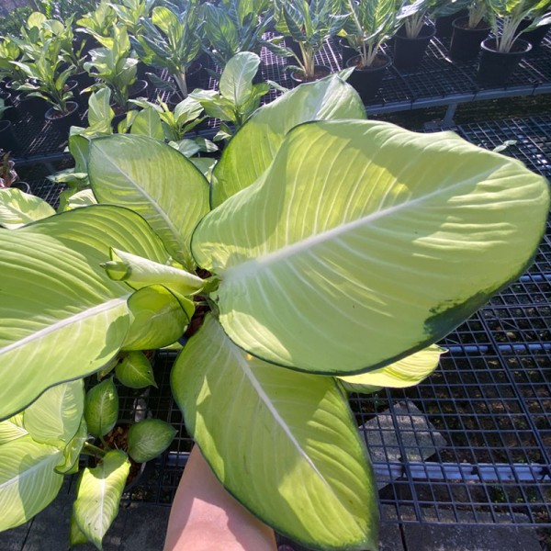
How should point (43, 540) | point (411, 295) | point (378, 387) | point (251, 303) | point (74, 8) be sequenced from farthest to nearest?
point (74, 8) > point (43, 540) > point (378, 387) > point (251, 303) > point (411, 295)

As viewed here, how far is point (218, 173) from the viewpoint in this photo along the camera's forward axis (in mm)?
694

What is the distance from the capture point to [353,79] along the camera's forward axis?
6.99ft

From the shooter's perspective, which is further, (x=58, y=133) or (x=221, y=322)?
(x=58, y=133)

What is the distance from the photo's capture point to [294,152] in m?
0.47

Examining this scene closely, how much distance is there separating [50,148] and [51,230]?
207 centimetres

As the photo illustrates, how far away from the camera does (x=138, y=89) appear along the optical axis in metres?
2.53

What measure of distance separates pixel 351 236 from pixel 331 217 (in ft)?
0.13

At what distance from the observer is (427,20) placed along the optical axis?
2.68 meters

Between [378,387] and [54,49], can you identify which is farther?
[54,49]

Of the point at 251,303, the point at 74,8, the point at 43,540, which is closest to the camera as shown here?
the point at 251,303

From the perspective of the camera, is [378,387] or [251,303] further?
[378,387]

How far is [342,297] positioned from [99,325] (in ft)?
1.16

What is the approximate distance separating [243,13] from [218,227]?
6.50ft

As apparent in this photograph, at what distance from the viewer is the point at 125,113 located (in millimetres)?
2193

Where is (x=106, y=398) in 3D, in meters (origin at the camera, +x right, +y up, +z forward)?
(-0.38, -0.28, 0.90)

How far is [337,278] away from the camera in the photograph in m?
0.44

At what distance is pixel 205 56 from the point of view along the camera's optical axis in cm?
278

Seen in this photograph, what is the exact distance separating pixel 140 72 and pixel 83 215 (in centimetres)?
264

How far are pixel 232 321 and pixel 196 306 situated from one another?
0.26 m

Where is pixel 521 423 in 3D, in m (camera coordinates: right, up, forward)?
(0.73, -0.44, 1.17)

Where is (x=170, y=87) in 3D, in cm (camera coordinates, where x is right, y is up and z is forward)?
(-56, 100, 210)

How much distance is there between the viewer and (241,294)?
538 mm
